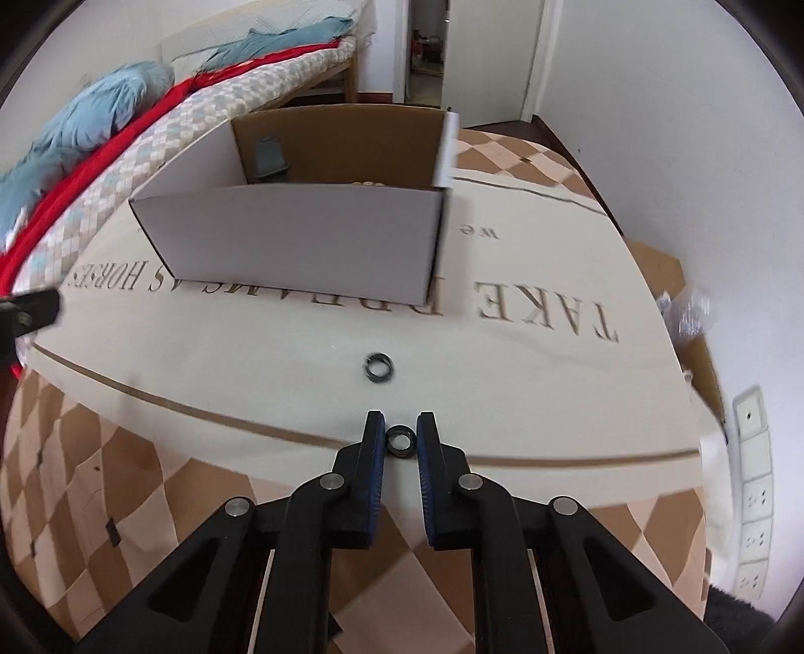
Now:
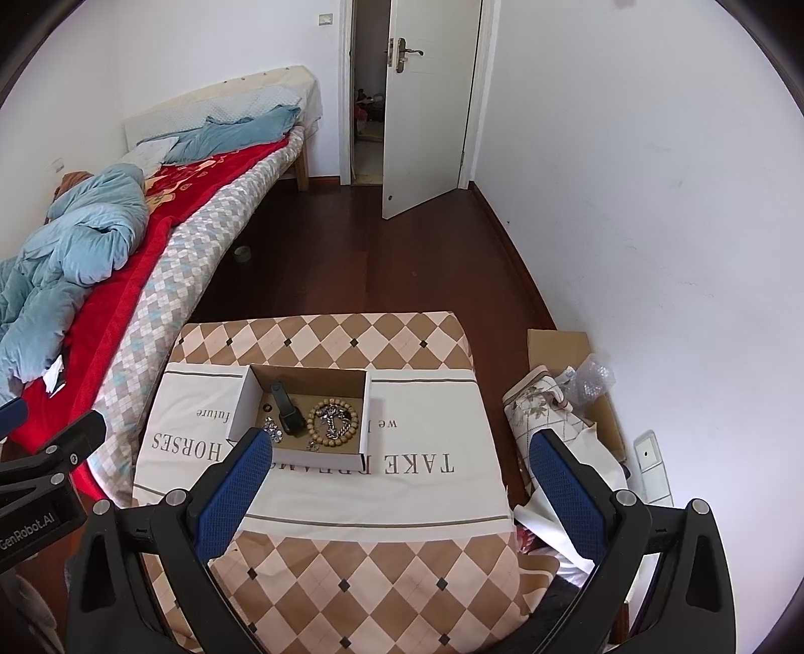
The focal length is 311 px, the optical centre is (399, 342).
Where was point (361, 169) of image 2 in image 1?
[415, 94]
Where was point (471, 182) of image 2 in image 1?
[535, 116]
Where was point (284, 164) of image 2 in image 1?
[333, 62]
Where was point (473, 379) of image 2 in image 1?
[607, 214]
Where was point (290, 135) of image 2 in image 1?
[341, 41]
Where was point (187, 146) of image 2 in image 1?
[226, 53]
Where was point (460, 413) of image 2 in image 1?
[604, 248]
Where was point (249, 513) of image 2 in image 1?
[137, 388]
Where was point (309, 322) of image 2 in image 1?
hidden
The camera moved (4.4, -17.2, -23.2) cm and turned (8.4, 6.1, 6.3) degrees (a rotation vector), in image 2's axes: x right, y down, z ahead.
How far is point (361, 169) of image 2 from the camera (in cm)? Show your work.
Match in image 1: (415, 94)
Lens distortion: too large to triangulate
Estimated depth ≈ 229.9 cm
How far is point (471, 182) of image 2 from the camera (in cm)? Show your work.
Match in image 1: (535, 116)
Lens distortion: too large to triangulate
Estimated depth ≈ 206.4 cm
